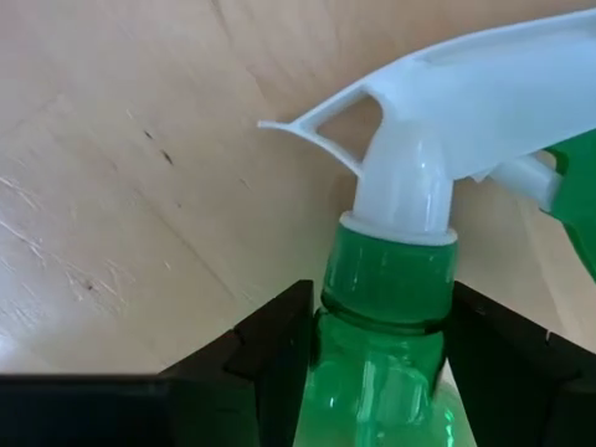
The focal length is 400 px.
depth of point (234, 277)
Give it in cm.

about 13.4 centimeters

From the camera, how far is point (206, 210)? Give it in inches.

about 4.8 inches

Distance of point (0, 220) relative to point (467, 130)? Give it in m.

about 0.142 meters

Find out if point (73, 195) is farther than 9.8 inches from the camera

no

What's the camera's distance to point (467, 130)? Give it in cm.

about 7.7 centimeters

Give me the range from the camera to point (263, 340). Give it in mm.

about 71 millimeters

